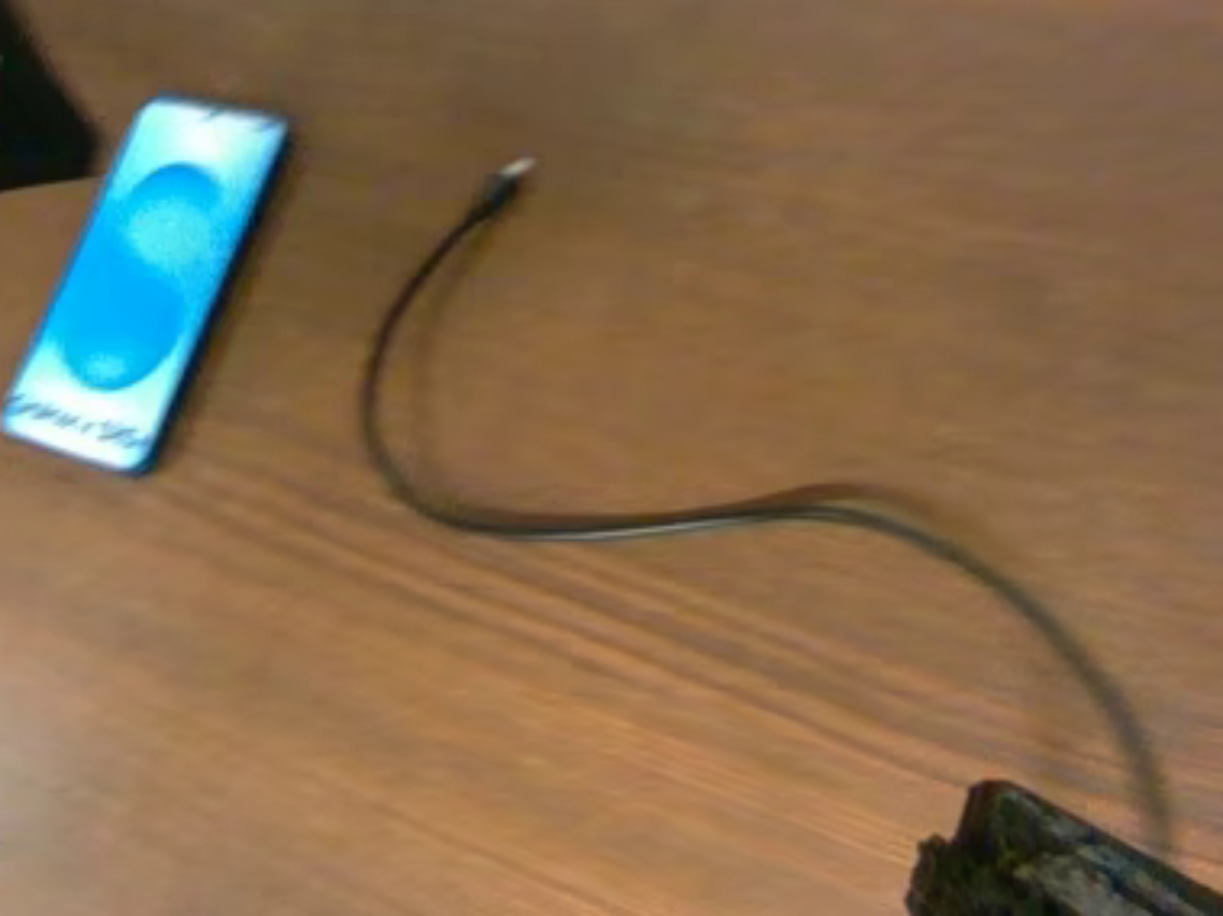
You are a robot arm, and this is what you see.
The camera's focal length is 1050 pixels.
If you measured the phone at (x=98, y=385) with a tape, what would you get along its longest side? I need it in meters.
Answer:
0.16 meters.
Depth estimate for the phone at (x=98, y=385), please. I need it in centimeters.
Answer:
Its depth is about 42 centimeters.
